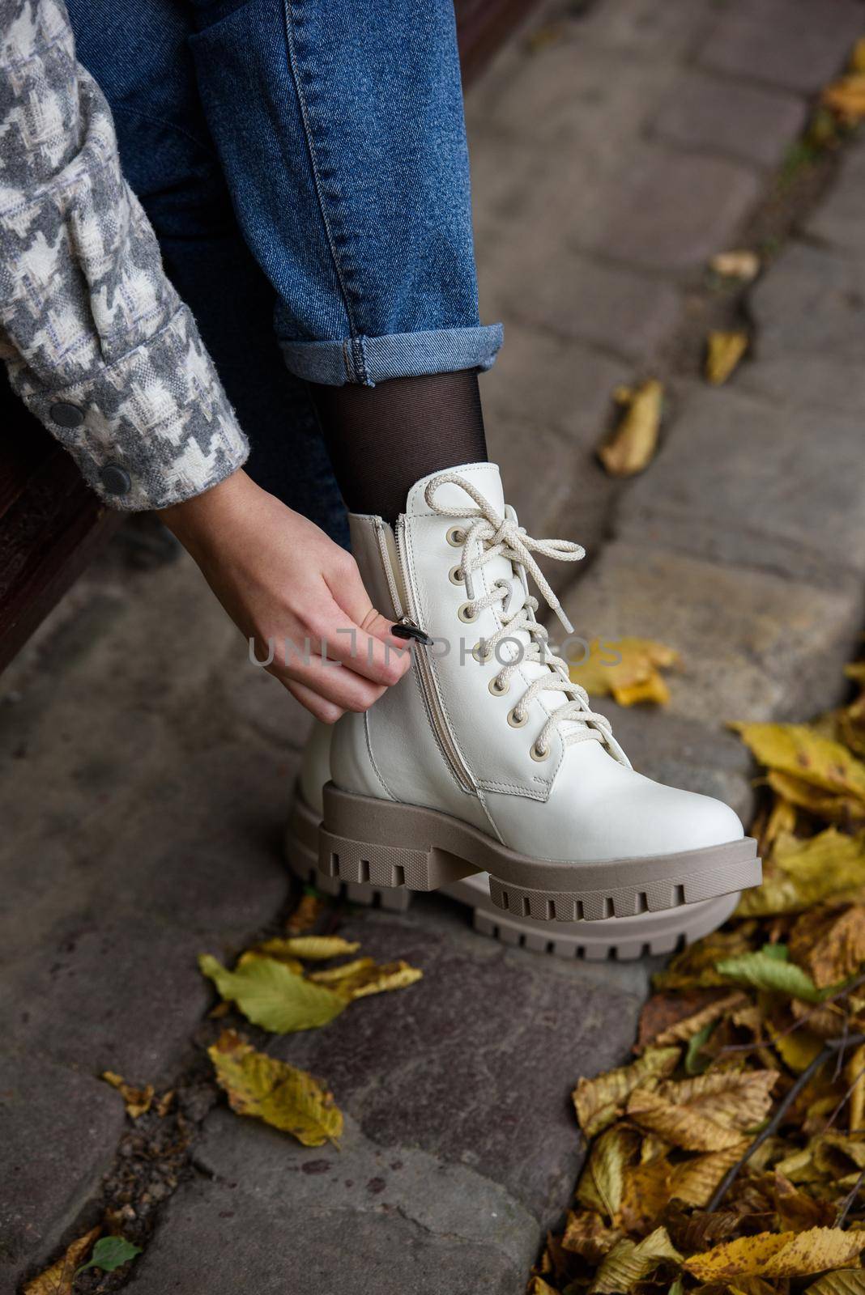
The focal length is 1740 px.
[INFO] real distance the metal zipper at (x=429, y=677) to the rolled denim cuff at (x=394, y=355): 0.199 m.
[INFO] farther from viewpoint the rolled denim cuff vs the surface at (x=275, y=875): The surface at (x=275, y=875).
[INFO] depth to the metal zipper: 1.080 m.
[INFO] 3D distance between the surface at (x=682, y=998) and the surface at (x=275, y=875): 0.299 m.
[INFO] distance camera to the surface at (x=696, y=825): 1.049 m.
